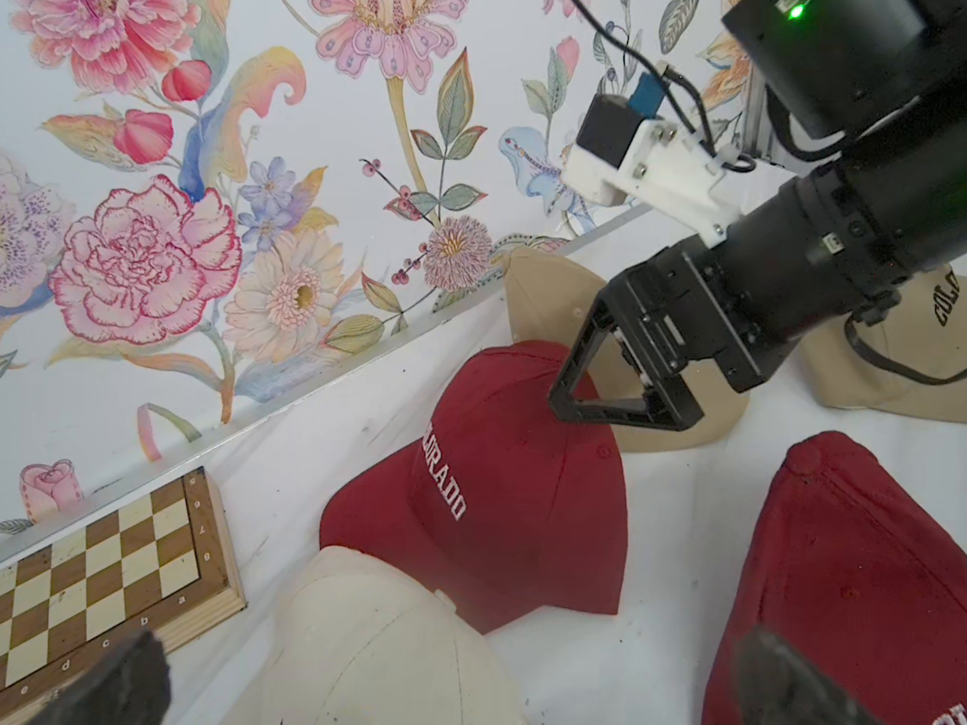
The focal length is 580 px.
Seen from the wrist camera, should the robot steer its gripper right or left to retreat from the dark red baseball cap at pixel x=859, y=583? left
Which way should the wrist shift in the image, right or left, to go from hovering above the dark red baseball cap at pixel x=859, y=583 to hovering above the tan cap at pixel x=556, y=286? left
